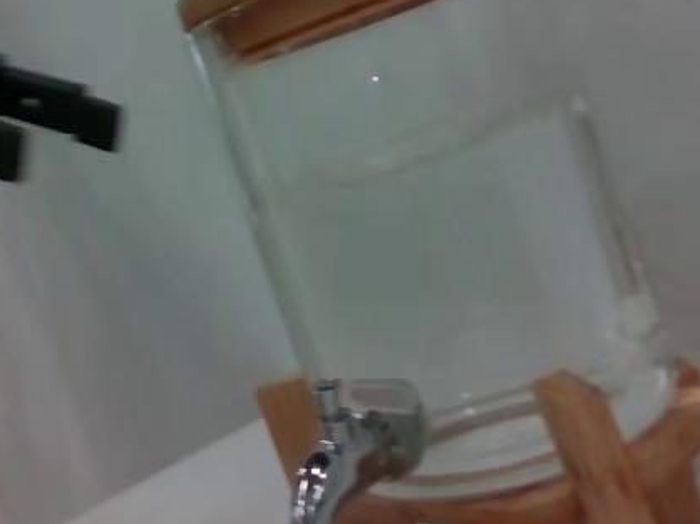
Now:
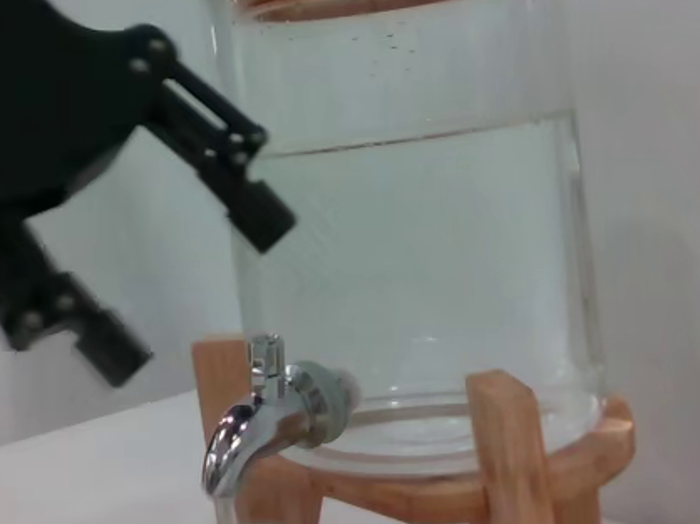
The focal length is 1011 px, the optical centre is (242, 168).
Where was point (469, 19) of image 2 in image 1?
[458, 27]
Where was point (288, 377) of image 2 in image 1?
[356, 415]
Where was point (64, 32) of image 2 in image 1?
moved
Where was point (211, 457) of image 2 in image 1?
[299, 511]
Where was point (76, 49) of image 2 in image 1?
moved
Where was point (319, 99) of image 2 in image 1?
[326, 137]
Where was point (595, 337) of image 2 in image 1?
[652, 311]
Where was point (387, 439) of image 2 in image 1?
[466, 457]
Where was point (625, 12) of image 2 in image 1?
out of view
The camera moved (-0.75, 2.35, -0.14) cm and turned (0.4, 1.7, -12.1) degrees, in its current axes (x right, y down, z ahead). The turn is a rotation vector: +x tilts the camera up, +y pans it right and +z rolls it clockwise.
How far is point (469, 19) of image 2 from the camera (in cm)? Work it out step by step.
Same point in image 1: (458, 27)
Lens distortion: small
Without the rotation = (458, 27) rotated by (-0.4, -1.7, 12.1) degrees = (451, 80)
Parallax in y = 80 - 19 = 61 px
Pixels from centre = 80 - 168 = -88 px
Depth = (focal length * move down - pixels from centre * move ahead) / parallax = (1011 * 2.35 - (-88) * (-0.14)) / 61 = (2375.85 - 12.32) / 61 = 2363.53 / 61 = 38.7 cm
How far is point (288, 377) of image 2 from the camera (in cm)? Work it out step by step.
Same point in image 1: (356, 415)
Lens distortion: small
Without the rotation = (356, 415) rotated by (-0.4, -1.7, 12.1) degrees = (271, 437)
Parallax in y = 437 - 377 = 60 px
Pixels from centre = 437 - 168 = 269 px
Depth = (focal length * move down - pixels from centre * move ahead) / parallax = (1011 * 2.35 - 269 * (-0.14)) / 60 = (2375.85 - (-37.66)) / 60 = 2413.51 / 60 = 40.2 cm
